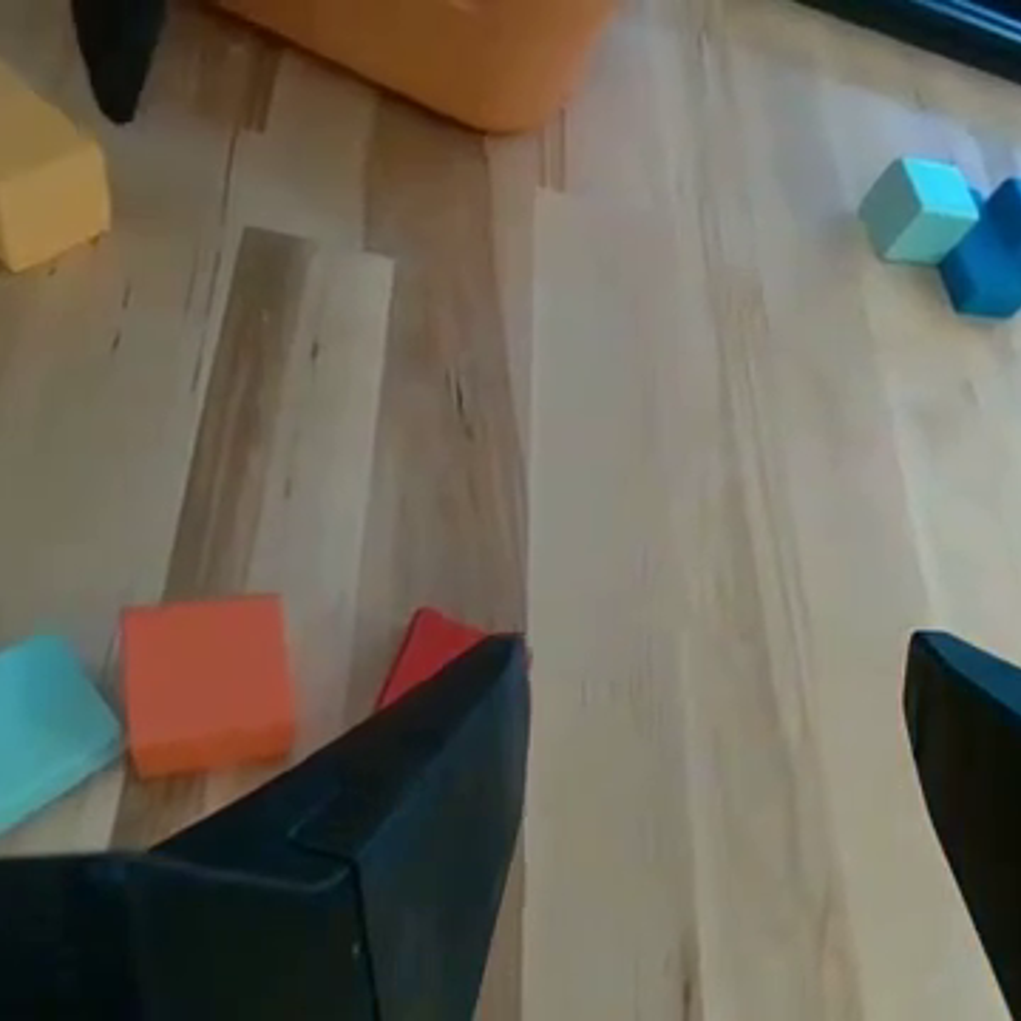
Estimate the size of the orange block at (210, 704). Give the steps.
Real size ~ 3.5 cm
Opposite edges: (197, 601), (218, 767)
Apparent size = sqrt((218 - 197)**2 + (767 - 601)**2) = 167 px
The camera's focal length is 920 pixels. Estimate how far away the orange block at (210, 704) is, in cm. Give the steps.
Depth = focal length * real size / apparent size = 920 * 3.5 / 167 = 19.3 cm
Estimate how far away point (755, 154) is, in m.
0.38
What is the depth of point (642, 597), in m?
0.26
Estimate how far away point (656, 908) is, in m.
0.22
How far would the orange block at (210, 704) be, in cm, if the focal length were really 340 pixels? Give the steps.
Depth = focal length * real size / apparent size = 340 * 3.5 / 167 = 7.1 cm
